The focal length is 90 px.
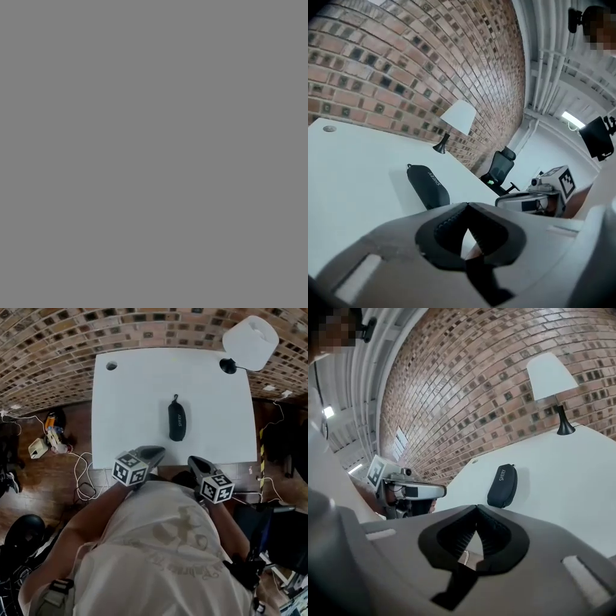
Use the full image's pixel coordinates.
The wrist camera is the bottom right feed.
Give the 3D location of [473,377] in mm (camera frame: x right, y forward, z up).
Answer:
(54, 450, 540)

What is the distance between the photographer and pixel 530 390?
328 millimetres

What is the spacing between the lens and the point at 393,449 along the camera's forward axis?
1926mm

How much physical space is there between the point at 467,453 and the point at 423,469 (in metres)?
0.983

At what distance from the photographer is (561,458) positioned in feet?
0.623

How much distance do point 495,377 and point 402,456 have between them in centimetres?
199.9

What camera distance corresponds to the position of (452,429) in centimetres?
75.6

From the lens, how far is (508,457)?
16.63 inches

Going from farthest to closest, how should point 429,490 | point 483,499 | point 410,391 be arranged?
point 410,391, point 483,499, point 429,490

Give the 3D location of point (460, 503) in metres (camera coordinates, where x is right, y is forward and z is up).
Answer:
(-0.009, 0.329, -0.157)

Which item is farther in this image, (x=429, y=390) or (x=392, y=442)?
(x=392, y=442)

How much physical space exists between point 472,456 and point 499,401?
467 mm

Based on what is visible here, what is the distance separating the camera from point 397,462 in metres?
2.192

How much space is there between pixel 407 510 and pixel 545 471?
1.246 feet

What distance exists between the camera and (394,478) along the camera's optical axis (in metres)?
0.163

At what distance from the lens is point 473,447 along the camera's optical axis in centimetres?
73.4

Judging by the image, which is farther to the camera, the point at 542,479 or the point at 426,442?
the point at 426,442

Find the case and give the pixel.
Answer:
[502,484]
